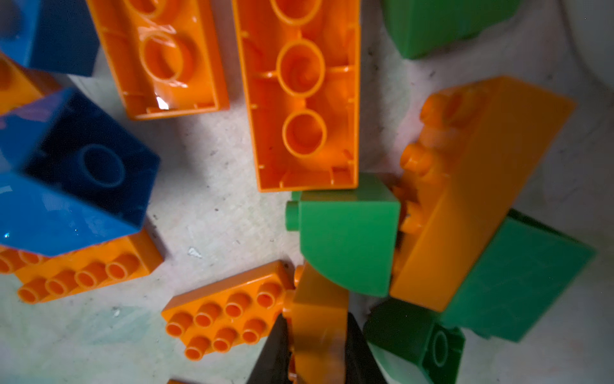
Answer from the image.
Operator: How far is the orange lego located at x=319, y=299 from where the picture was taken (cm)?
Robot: 7 cm
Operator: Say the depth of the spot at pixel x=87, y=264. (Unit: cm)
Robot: 10 cm
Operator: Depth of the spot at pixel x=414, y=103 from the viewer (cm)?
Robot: 8 cm
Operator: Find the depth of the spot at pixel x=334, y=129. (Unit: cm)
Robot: 7 cm
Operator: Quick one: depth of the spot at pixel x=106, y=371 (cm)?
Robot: 14 cm
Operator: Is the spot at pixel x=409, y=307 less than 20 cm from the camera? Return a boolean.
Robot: True
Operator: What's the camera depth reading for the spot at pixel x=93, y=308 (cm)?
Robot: 12 cm
